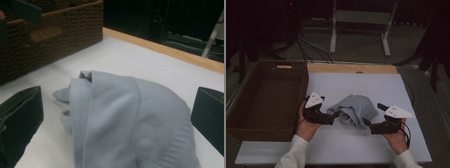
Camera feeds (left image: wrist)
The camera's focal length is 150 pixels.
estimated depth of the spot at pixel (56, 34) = 0.362 m
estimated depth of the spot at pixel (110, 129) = 0.156 m
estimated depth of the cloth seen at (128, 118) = 0.163 m
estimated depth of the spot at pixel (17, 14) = 0.205 m
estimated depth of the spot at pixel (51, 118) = 0.253 m
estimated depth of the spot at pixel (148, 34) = 1.677 m
